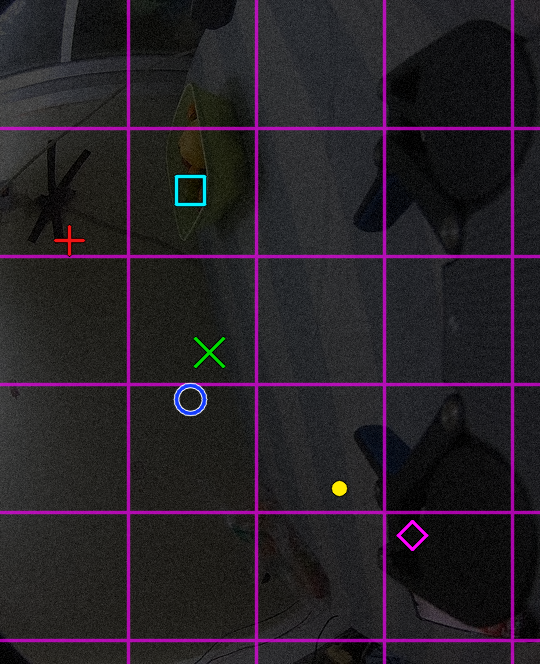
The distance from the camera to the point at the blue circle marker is 51.2 cm.
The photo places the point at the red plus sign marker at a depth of 42.3 cm.
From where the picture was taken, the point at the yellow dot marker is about 30.8 cm away.
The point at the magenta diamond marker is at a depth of 6.3 cm.
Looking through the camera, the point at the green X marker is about 53.8 cm away.
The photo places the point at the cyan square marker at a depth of 34.1 cm.
